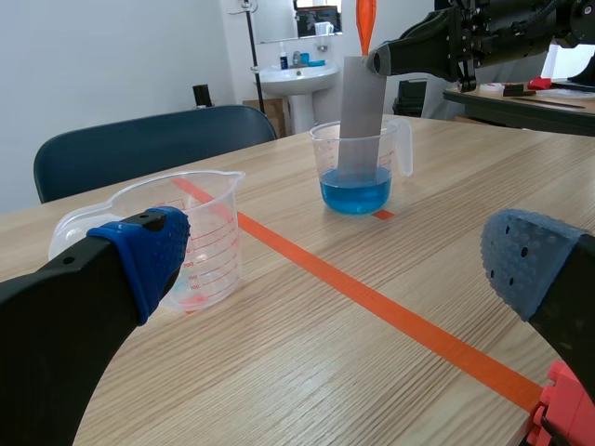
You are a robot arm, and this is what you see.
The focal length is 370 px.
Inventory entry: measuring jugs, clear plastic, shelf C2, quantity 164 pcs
how much farther is pixel (73, 187) compared to pixel (439, 356)
15.3 in
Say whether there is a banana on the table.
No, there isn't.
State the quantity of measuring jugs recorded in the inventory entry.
The inventory entry records 164 pcs of measuring jugs.
Given 1.2 in, is pixel (33, 305) nearer the camera than that? Write 1 for yes and 0 for no.
0
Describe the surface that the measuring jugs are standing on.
They are standing on a light wood-grain tabletop.
Pick the farther one: pixel (536, 302) or the spot at (363, 116).
The spot at (363, 116)
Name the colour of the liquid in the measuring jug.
Bright blue
Who's closer to the camera, pixel (112, 336) or pixel (434, 126)?
Pixel (112, 336)
